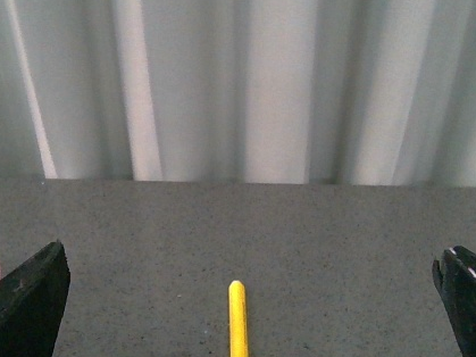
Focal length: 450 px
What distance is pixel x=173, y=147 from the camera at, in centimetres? approximately 62.8 cm
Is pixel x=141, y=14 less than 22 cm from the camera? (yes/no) no
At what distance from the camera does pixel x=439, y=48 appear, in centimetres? approximately 56.3 cm
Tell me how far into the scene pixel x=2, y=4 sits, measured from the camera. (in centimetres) approximately 49.9 cm
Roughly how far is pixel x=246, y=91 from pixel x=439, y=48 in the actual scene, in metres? approximately 0.244 m
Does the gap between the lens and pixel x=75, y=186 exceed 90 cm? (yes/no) no
